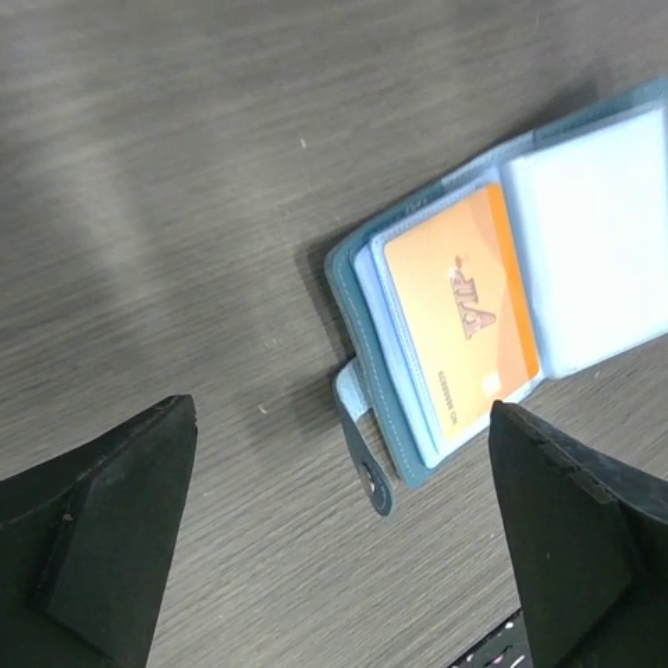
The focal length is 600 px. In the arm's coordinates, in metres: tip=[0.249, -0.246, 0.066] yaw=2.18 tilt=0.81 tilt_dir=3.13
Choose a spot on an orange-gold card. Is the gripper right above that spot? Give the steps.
Orange-gold card: at (451, 258)
Where the gripper would land: (252, 359)
Offset right in the picture ≈ 0.071 m
Offset up in the picture ≈ 0.030 m
Picture right, in the arm's axes = (cos(yaw), sin(yaw)) = (cos(2.18), sin(2.18)) = (-0.572, 0.820)
Picture up, in the arm's axes = (-sin(yaw), cos(yaw)) = (-0.820, -0.572)
Move = offset right × picture right + offset up × picture up = 0.071 × (-0.572, 0.820) + 0.030 × (-0.820, -0.572) = (-0.065, 0.041) m
Target = tip + move = (0.249, -0.246) + (-0.065, 0.041) = (0.184, -0.205) m
Distance to move = √((-0.065)² + 0.041²) = 0.077 m
Lined up (within 0.02 m)? 0.077 ≥ 0.02, so no
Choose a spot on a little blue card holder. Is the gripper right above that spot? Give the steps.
Little blue card holder: at (582, 177)
Where the gripper would land: (252, 359)
Offset right in the picture ≈ 0.121 m
Offset up in the picture ≈ 0.057 m
Picture right, in the arm's axes = (cos(yaw), sin(yaw)) = (cos(2.18), sin(2.18)) = (-0.572, 0.820)
Picture up, in the arm's axes = (-sin(yaw), cos(yaw)) = (-0.820, -0.572)
Move = offset right × picture right + offset up × picture up = 0.121 × (-0.572, 0.820) + 0.057 × (-0.820, -0.572) = (-0.116, 0.067) m
Target = tip + move = (0.249, -0.246) + (-0.116, 0.067) = (0.133, -0.179) m
Distance to move = √((-0.116)² + 0.067²) = 0.134 m
Lined up (within 0.02 m)? 0.134 ≥ 0.02, so no
